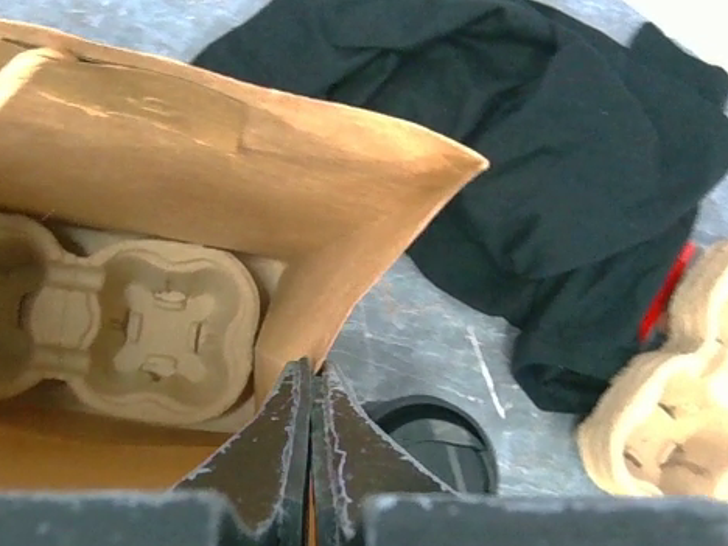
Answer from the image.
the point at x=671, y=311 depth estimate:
49cm.
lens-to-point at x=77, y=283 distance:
37cm.
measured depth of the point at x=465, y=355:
49cm.
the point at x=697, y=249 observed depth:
52cm.
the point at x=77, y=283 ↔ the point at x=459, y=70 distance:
27cm.
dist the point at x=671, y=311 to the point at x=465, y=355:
15cm.
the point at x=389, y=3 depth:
44cm.
